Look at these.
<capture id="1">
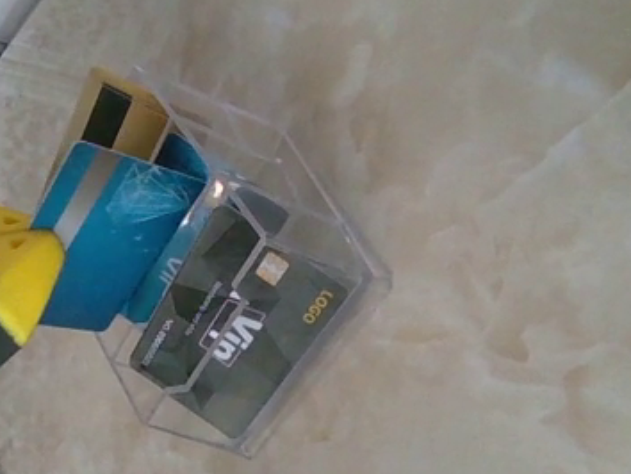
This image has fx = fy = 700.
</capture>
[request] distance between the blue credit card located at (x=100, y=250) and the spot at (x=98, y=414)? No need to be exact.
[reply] About 0.19 m.
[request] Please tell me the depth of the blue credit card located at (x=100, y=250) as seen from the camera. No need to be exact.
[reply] About 0.26 m.
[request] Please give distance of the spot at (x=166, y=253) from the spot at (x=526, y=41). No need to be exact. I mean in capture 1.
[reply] About 0.14 m.
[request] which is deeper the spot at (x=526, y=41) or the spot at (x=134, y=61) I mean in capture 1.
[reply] The spot at (x=134, y=61).
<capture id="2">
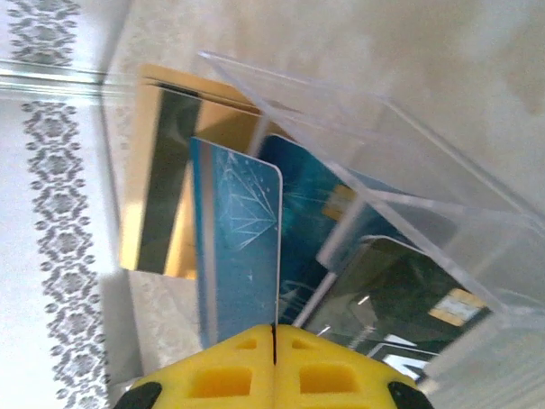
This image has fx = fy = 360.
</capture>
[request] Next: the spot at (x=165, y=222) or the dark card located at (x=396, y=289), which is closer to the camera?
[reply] The dark card located at (x=396, y=289).
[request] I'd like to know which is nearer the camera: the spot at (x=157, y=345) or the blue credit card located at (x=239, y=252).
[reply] The blue credit card located at (x=239, y=252).
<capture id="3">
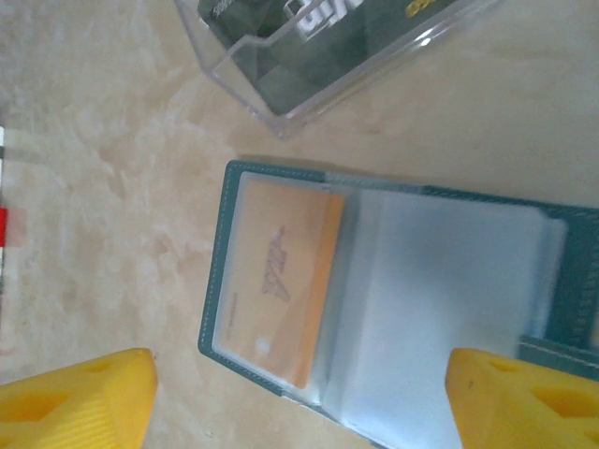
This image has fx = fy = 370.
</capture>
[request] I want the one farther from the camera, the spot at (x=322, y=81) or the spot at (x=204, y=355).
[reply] The spot at (x=204, y=355).
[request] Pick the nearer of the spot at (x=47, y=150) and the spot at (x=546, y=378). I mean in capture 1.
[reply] The spot at (x=546, y=378).
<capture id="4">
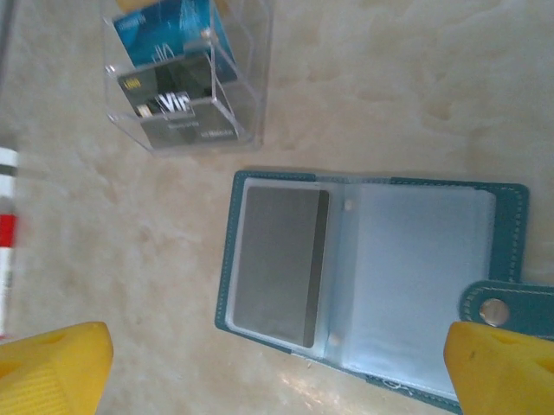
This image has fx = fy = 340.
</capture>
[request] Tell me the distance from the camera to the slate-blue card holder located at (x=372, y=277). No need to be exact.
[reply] About 0.17 m.
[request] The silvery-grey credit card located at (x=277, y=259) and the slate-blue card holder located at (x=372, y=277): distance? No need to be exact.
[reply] About 0.06 m.
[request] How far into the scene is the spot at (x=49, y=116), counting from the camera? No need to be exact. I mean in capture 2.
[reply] About 0.54 m.
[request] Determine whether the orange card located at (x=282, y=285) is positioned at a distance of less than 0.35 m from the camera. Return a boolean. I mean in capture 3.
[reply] True
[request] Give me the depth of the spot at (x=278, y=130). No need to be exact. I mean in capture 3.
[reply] About 0.18 m.
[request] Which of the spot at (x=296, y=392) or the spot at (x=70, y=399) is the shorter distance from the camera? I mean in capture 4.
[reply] The spot at (x=70, y=399).
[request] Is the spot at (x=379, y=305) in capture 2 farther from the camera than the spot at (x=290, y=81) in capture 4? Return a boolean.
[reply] False
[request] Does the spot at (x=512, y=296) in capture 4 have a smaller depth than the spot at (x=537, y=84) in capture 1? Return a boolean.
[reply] True
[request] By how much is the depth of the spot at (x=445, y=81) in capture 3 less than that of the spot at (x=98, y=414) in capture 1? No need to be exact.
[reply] 0.27 m.
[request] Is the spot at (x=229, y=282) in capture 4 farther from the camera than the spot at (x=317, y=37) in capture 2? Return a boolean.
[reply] True
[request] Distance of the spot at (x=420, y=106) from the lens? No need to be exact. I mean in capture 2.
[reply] About 0.12 m.
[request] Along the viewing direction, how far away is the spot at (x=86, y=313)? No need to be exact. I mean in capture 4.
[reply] About 0.31 m.
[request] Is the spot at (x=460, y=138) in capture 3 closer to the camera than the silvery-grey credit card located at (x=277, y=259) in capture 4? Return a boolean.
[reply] True
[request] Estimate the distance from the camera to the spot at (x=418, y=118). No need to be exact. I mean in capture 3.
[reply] About 0.14 m.
